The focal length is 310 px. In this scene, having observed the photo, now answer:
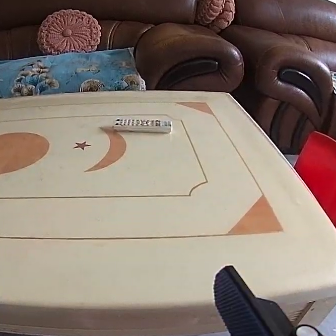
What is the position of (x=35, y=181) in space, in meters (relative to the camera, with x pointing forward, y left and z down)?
(0.551, 0.251, 0.023)

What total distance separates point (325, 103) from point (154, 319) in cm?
159.1

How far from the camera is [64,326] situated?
0.35 metres

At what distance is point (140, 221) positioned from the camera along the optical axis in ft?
1.58

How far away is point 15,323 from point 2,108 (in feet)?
2.43

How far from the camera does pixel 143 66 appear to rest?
141.0 cm

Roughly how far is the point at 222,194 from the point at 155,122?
0.28 meters

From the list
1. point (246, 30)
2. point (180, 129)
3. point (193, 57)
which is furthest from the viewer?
point (246, 30)

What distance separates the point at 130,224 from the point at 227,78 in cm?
112.1

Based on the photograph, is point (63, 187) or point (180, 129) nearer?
point (63, 187)

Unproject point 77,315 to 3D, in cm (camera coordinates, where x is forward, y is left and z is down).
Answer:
(34.2, 10.7, 18.3)

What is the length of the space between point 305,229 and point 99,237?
344 millimetres

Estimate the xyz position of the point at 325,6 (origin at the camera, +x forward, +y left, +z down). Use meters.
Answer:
(1.920, -1.258, -1.226)

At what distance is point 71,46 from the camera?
5.273ft

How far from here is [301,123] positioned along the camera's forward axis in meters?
1.61

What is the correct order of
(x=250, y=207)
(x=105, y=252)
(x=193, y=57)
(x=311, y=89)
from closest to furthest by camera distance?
1. (x=105, y=252)
2. (x=250, y=207)
3. (x=193, y=57)
4. (x=311, y=89)

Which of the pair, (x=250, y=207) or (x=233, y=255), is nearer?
(x=233, y=255)

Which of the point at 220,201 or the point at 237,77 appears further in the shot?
the point at 237,77

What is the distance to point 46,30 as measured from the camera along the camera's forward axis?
1578 millimetres

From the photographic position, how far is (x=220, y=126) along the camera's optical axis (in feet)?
2.66

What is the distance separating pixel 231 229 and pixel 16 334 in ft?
2.21

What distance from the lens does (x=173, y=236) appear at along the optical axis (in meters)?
0.46

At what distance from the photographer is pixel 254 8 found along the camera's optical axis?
1.86m
